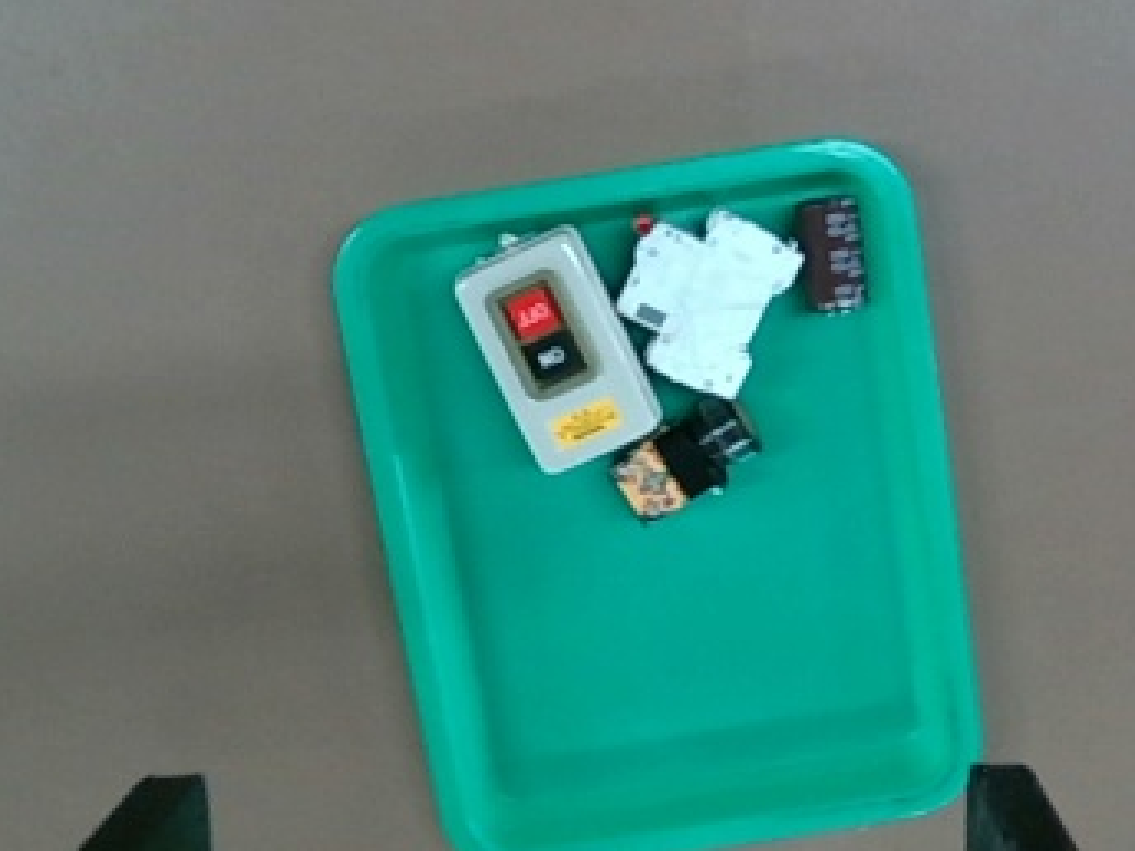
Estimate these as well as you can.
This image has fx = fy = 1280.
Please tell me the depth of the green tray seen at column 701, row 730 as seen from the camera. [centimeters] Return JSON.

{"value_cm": 64.0}

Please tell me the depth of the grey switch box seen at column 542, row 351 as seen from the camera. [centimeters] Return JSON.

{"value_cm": 55.4}

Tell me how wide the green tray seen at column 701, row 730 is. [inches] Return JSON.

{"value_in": 10.4}

